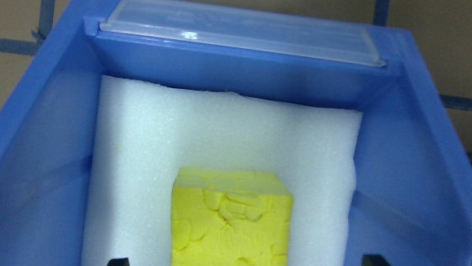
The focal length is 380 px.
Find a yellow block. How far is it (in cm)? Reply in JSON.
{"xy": [231, 236], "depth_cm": 18.7}
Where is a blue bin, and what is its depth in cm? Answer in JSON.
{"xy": [15, 178], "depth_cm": 15.5}
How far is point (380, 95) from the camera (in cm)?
22.4
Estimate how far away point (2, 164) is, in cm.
14.4
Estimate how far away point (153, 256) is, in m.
0.248
